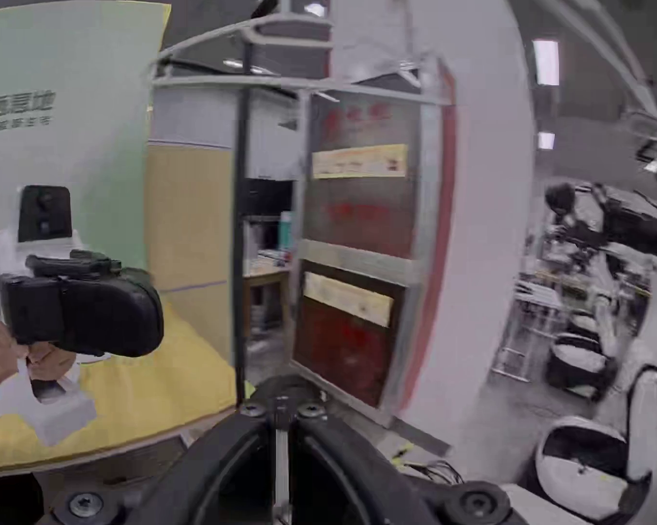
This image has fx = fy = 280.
What is the distance between the camera and the spot at pixel [113, 72]?
[a] 481 mm
[b] 696 mm
b
What's the depth to the spot at pixel [305, 120]?
[a] 2595 mm
[b] 1200 mm
b
What's the straight distance from the spot at pixel [305, 120] over to the spot at pixel [113, 72]?
[a] 893 mm
[b] 1445 mm
a
From the camera, how far is the spot at pixel [272, 123]?
[a] 4382 mm
[b] 6151 mm
b
